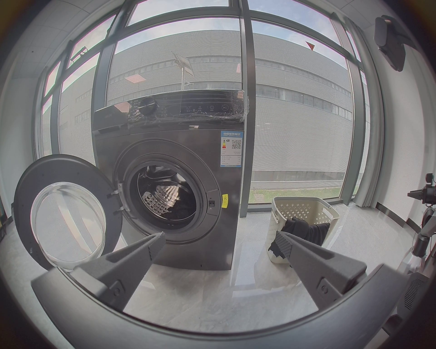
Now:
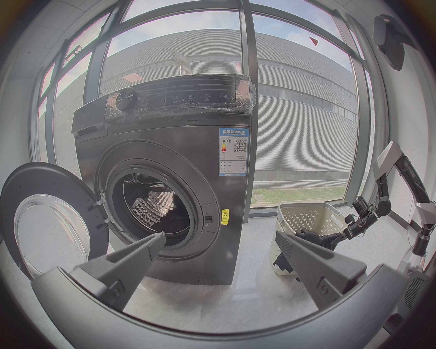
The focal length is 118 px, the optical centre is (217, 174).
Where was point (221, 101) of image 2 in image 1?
[222, 111]
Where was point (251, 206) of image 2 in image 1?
[249, 202]
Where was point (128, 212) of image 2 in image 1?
[141, 202]
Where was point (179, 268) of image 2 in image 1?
[184, 252]
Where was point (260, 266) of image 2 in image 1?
[257, 255]
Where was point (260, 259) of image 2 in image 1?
[257, 248]
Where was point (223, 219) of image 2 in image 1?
[223, 203]
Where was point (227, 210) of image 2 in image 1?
[226, 195]
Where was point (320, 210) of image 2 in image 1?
[312, 204]
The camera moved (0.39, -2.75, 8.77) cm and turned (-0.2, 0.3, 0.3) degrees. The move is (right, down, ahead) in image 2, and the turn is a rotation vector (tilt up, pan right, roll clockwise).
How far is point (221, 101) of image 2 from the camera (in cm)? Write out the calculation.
In image 1: (222, 111)
Lens distortion: too large to triangulate
Estimated depth ~ 22.4 cm
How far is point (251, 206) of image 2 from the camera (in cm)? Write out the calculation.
In image 1: (249, 202)
Lens distortion: small
Corrected for the turn = (249, 202) rotated by (0.2, -0.3, -0.3) degrees = (248, 201)
Parallax in y = 201 - 206 = -5 px, too small to triangulate
Estimated depth ~ 106.9 cm
